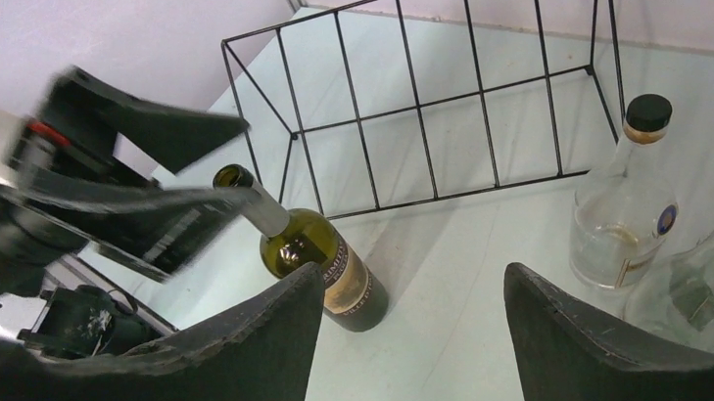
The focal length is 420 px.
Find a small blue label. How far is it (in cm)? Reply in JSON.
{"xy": [668, 215], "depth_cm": 36.0}
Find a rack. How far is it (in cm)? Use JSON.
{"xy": [549, 76], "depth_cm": 67.2}
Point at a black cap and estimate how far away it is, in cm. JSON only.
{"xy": [650, 110], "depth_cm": 29.2}
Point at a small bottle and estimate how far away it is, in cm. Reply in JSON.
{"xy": [691, 303], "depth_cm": 28.1}
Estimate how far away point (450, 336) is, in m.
0.504
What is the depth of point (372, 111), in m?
0.737
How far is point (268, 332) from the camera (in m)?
0.096
